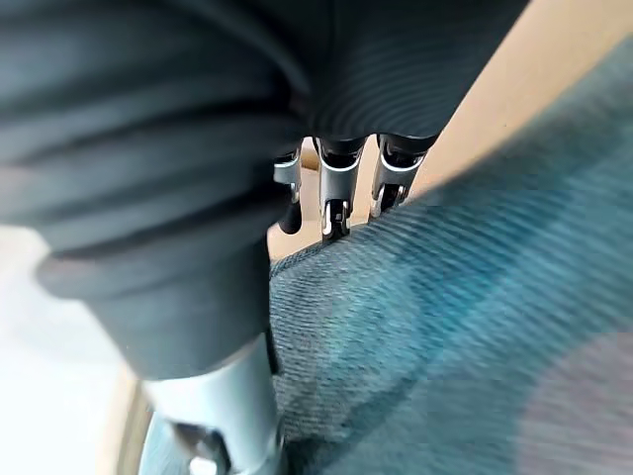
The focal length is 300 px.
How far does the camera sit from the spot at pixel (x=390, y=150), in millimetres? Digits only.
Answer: 126
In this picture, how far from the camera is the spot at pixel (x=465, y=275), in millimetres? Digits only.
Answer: 82
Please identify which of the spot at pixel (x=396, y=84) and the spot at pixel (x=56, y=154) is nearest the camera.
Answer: spot at pixel (x=56, y=154)
